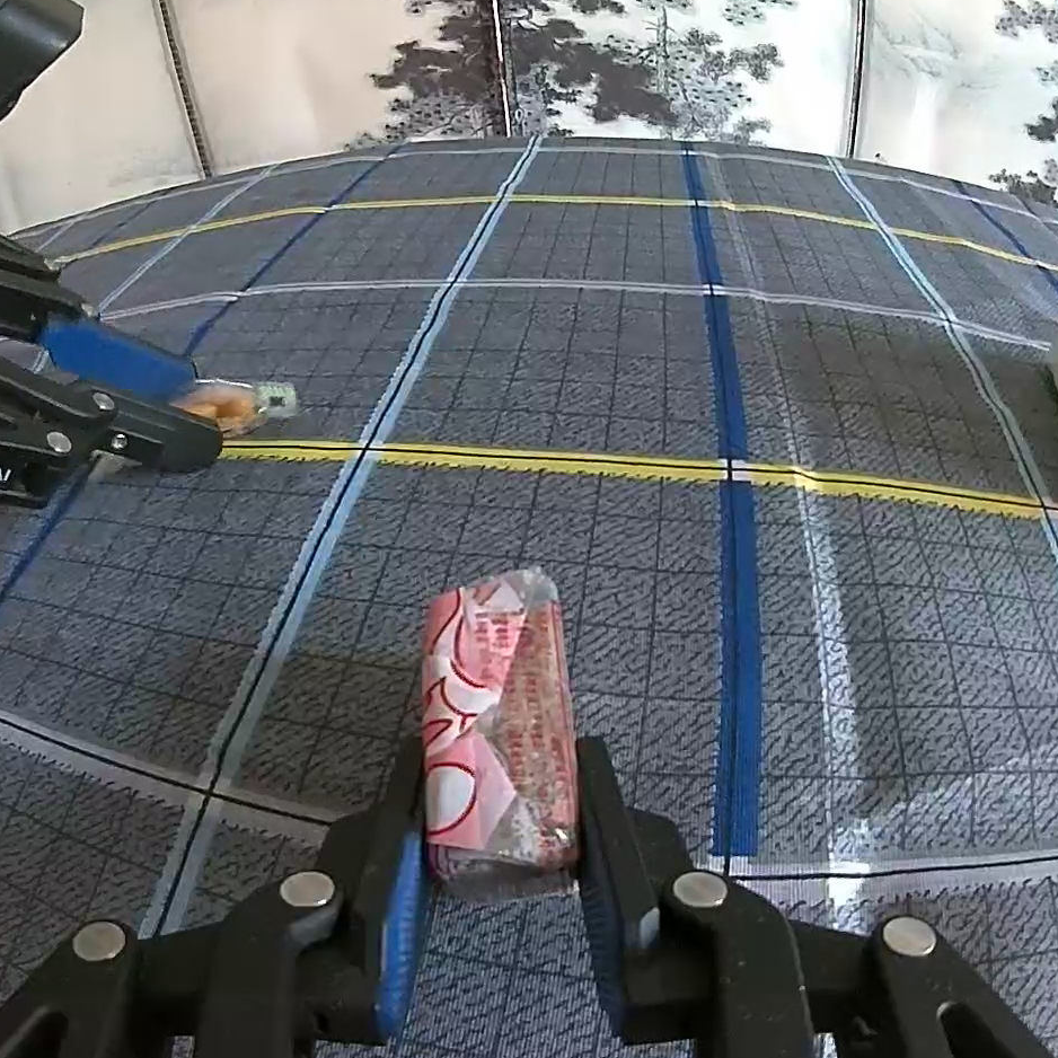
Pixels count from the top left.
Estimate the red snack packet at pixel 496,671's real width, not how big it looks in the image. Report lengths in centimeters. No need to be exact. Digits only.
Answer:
2
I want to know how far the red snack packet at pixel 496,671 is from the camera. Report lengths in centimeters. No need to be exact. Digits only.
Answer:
10
